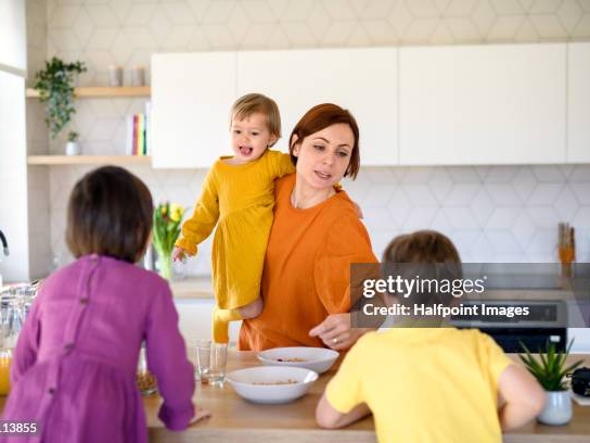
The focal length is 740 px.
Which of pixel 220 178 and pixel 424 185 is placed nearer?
pixel 220 178

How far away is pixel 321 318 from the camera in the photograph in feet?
7.48

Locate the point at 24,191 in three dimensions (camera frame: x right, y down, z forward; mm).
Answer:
(-1526, -168, 4139)

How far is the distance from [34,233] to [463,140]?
2.46m

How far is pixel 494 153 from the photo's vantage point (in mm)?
3746

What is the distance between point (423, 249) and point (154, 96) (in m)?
2.69

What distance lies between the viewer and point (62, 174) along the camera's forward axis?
443 cm

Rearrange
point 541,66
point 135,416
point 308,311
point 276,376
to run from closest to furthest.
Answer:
point 135,416 < point 276,376 < point 308,311 < point 541,66

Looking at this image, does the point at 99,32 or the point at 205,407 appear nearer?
the point at 205,407

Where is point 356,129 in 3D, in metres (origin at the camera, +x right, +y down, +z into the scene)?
(0.19, -0.28, 2.26)

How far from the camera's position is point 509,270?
13.5ft

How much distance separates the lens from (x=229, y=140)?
3842 millimetres

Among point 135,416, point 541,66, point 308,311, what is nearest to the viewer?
point 135,416

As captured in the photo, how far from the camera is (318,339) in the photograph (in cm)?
229

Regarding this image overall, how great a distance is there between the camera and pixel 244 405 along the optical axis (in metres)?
1.72

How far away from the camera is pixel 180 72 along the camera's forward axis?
3.86m

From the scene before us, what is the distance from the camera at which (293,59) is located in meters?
3.79

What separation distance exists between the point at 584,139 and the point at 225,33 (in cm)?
204

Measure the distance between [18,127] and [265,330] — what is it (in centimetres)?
246

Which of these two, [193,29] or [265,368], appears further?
[193,29]

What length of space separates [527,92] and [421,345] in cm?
258

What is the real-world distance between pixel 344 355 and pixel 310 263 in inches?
11.6

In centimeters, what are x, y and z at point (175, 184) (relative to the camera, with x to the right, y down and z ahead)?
(-71, -22, 434)
